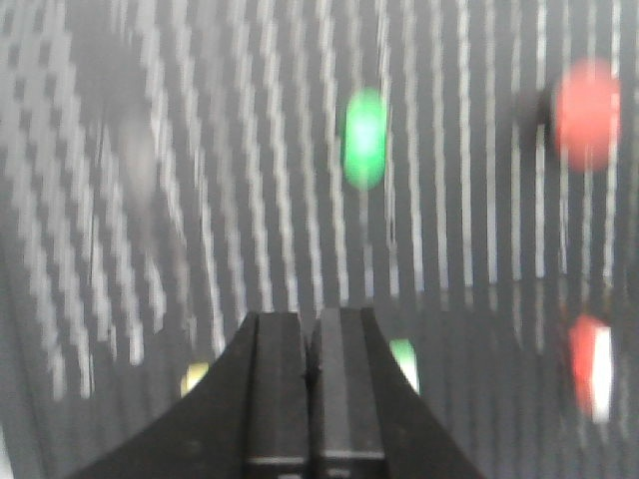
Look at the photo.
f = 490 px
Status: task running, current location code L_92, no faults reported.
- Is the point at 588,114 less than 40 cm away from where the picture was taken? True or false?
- true
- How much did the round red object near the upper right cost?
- I can't tell its price from the photo.
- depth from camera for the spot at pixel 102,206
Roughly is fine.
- 28 cm
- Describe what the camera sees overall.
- A dark gripper reaches in from the bottom edge over a dark surface marked with rows of pale streaks. A few small coloured objects are spread around, in green, red, yellow and white. The view is quite blurry, so fine details are hard to make out.
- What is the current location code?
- It is L_92.
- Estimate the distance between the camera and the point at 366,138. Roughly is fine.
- 27 cm
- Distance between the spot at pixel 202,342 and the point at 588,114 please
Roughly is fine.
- 26 cm
